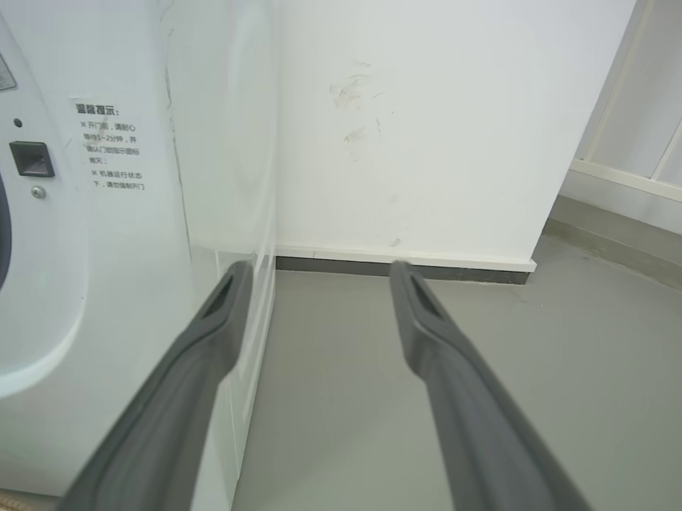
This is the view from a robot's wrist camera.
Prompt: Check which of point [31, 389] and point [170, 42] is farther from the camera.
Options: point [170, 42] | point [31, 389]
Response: point [31, 389]

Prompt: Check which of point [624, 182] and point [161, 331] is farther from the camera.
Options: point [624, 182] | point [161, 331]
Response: point [624, 182]

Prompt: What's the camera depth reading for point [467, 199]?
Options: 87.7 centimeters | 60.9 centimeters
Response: 87.7 centimeters

